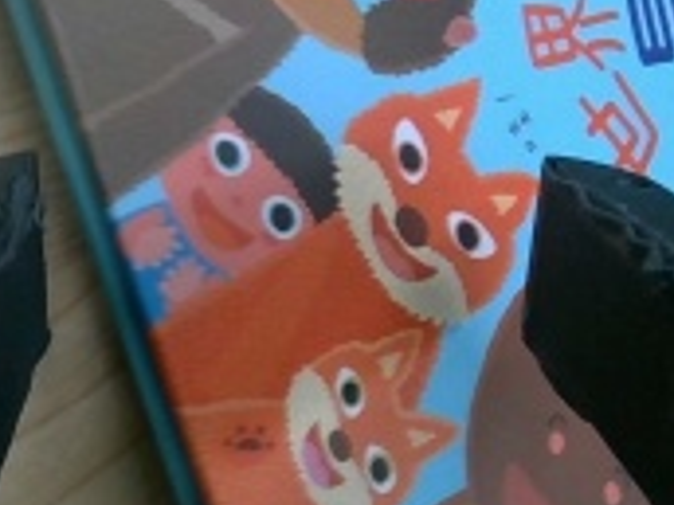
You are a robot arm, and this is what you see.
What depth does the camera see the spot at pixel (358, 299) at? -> 10.0 centimeters.
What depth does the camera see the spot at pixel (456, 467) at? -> 10.5 centimeters.
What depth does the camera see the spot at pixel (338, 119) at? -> 10.2 centimeters.
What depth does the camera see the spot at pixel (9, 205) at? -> 7.7 centimeters.
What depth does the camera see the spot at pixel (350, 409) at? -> 9.9 centimeters.
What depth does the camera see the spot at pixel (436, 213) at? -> 10.7 centimeters.
